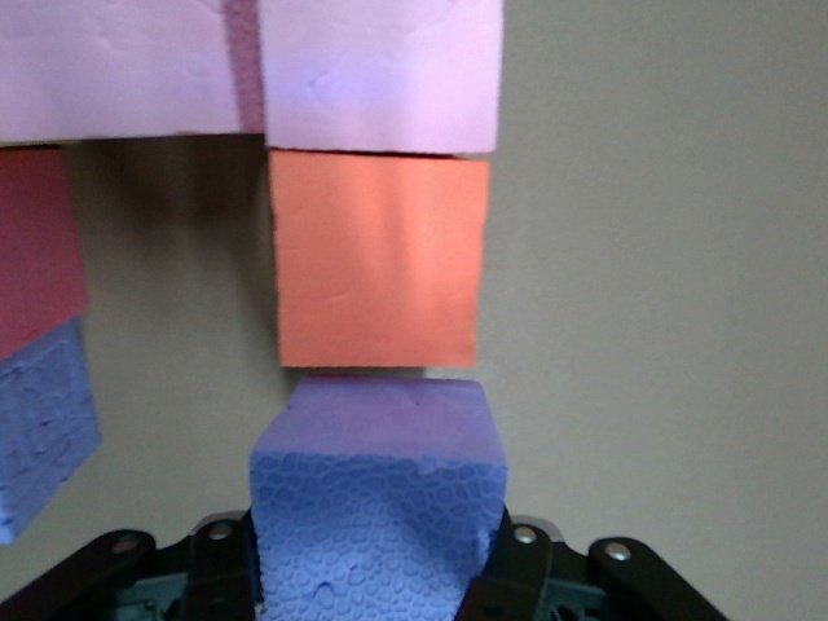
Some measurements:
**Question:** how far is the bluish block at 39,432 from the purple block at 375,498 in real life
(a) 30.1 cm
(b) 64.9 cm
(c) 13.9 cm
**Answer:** c

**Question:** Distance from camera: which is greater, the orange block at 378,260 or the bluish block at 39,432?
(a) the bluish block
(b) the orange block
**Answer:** a

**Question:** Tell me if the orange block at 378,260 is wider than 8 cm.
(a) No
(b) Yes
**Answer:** a

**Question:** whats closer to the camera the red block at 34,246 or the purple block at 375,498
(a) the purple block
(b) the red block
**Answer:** a

